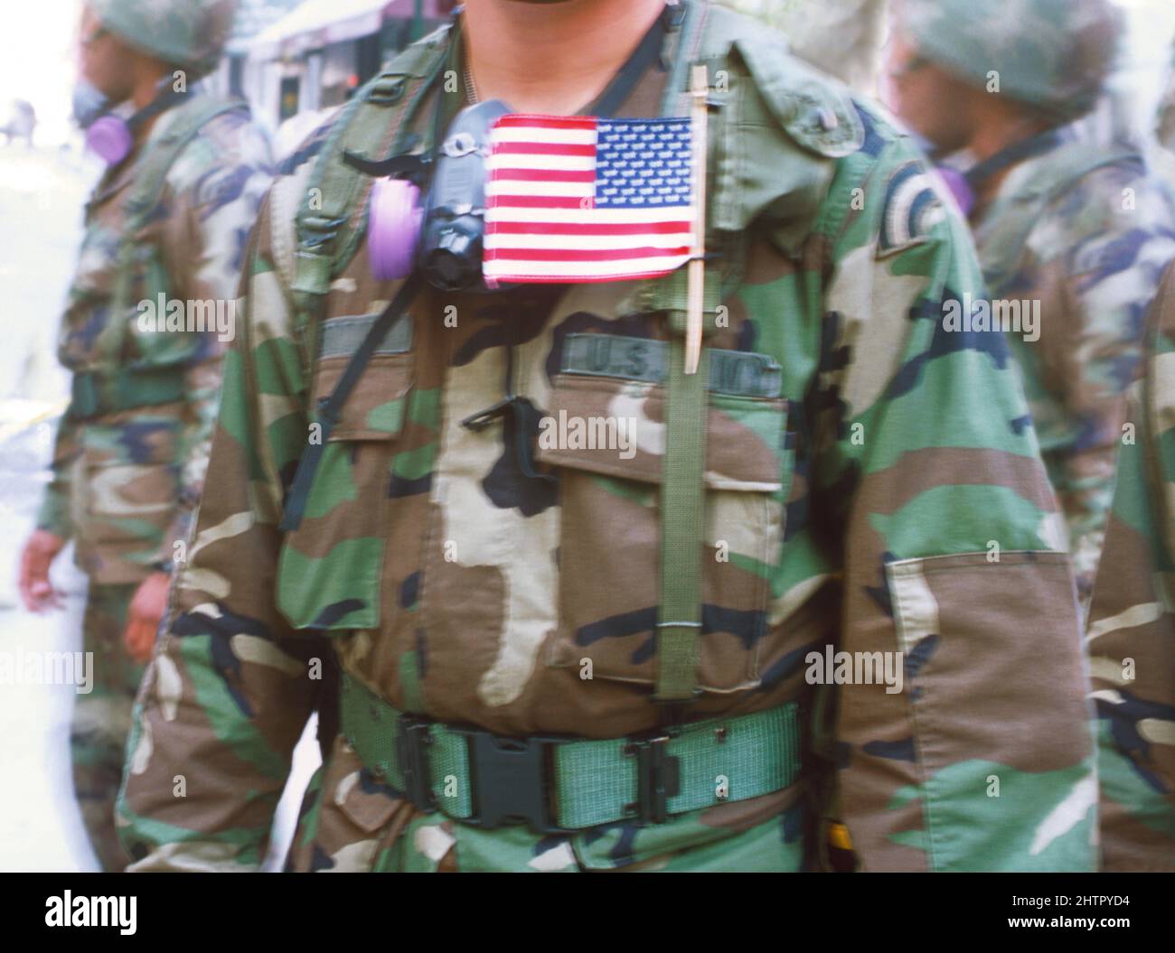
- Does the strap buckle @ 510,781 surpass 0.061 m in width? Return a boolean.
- true
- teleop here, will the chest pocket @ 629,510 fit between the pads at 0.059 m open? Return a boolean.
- false
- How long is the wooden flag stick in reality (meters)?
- 0.20 m
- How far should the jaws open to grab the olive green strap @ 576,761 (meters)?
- 0.06 m
